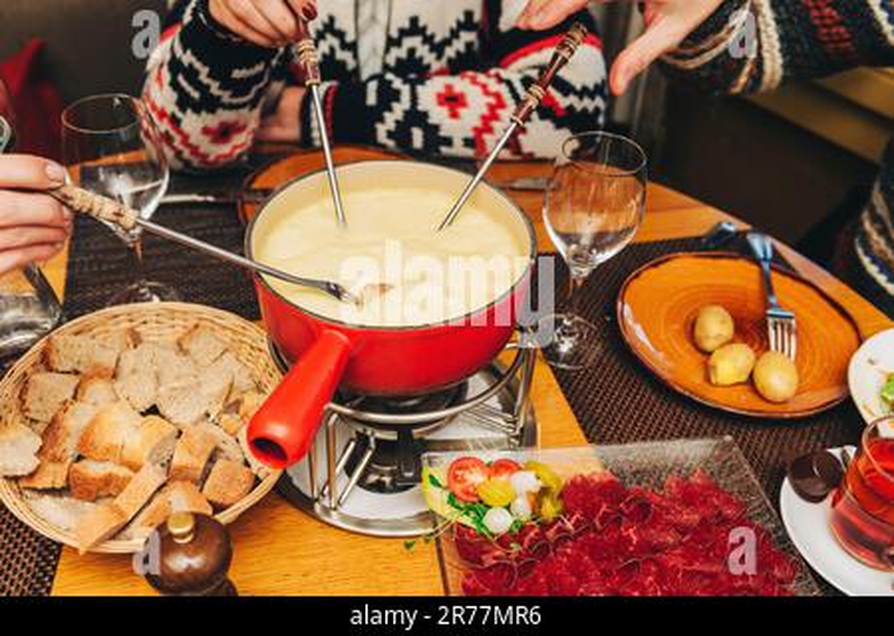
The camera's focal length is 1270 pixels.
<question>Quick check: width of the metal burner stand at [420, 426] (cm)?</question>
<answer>20.7</answer>
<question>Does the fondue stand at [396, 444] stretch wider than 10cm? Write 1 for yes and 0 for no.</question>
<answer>1</answer>
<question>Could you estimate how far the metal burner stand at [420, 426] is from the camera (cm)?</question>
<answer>102.0</answer>
